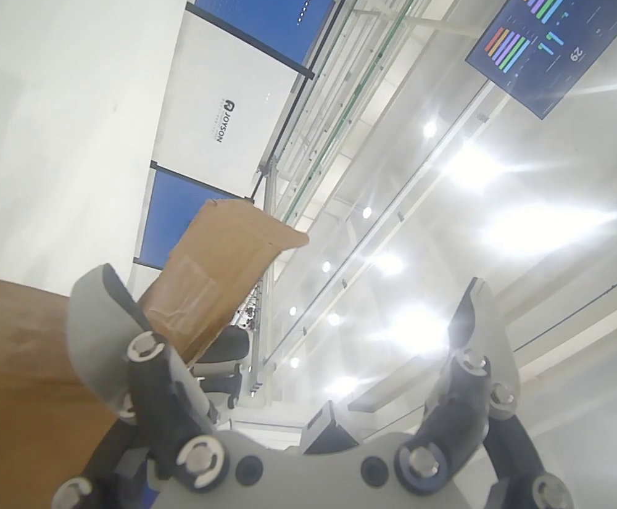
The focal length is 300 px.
Q1. How far back from the lens is the spot at (x=208, y=19) in m? Round it.
A1. 2.5 m

Q2. How far back from the lens is the spot at (x=521, y=153) in m? Round it.
A2. 3.7 m

Q3. How far back from the lens is the spot at (x=295, y=73) in m? Round it.
A3. 2.7 m

